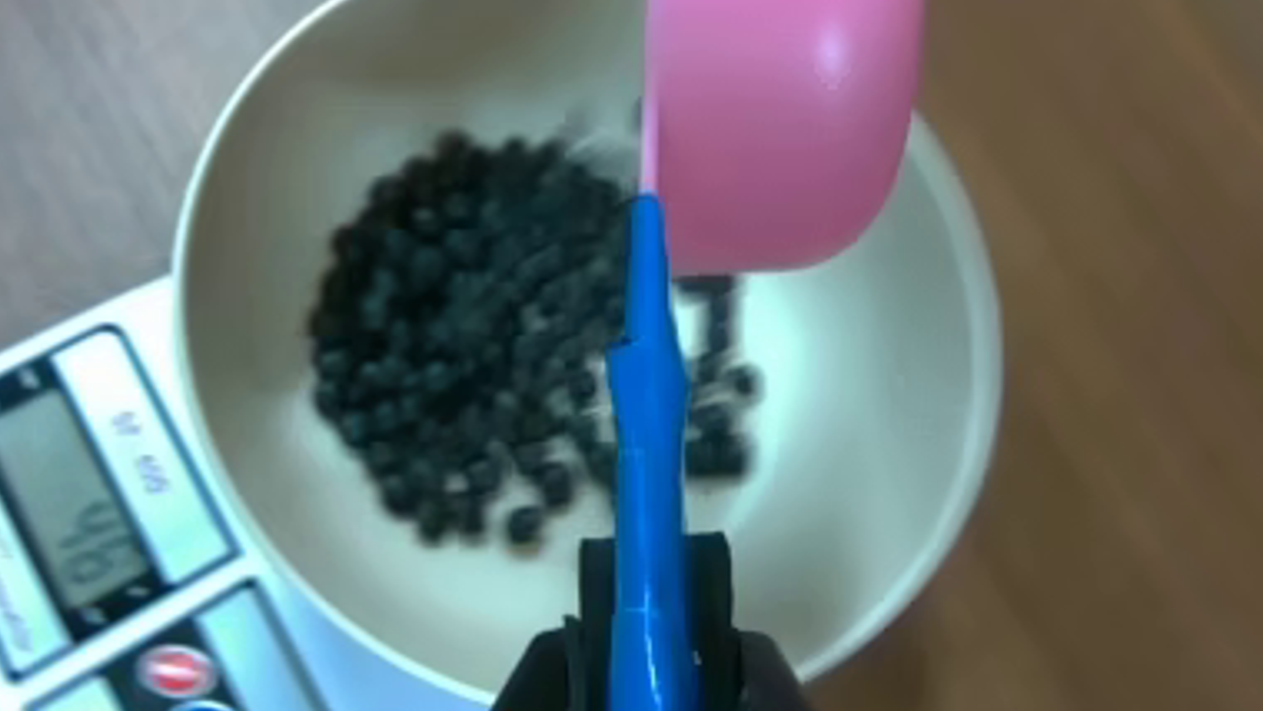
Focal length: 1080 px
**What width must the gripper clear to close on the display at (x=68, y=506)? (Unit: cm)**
1.9 centimetres.

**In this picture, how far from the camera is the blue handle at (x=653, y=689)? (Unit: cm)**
7.6 centimetres.

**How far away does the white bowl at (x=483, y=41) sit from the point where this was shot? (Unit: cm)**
25.7 centimetres.

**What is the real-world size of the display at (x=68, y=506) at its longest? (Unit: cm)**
5.0 centimetres.

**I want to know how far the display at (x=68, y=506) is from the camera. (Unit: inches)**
10.0 inches.

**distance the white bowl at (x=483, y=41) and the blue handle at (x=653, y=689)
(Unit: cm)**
20.5 centimetres.

